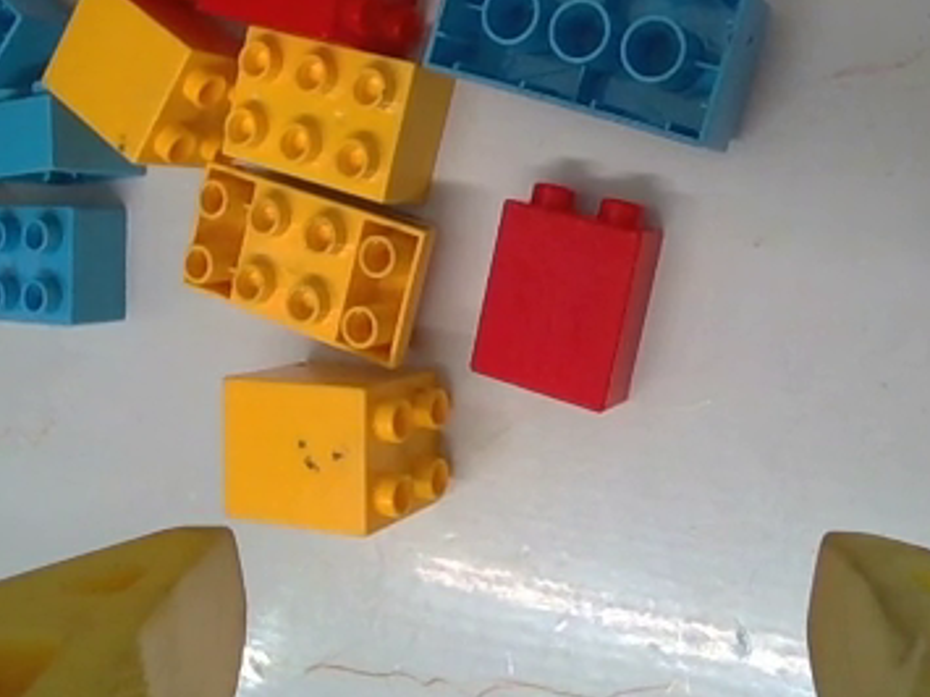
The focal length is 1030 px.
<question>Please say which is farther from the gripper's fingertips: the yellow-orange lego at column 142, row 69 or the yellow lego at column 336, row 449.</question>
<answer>the yellow-orange lego</answer>
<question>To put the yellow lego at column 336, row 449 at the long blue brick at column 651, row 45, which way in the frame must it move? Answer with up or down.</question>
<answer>up</answer>
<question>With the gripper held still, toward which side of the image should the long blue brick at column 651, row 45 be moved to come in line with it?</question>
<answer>left</answer>
